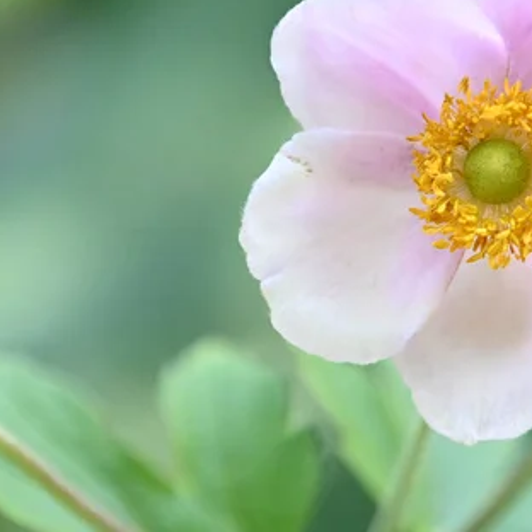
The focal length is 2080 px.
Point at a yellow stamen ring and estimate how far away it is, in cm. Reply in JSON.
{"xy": [498, 173], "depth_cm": 22.3}
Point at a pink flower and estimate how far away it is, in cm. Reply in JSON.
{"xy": [490, 181], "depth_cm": 22.4}
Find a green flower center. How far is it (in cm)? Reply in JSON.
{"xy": [497, 171], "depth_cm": 22.3}
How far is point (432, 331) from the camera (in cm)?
21.6
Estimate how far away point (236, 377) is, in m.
0.263
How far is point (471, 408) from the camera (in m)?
0.210
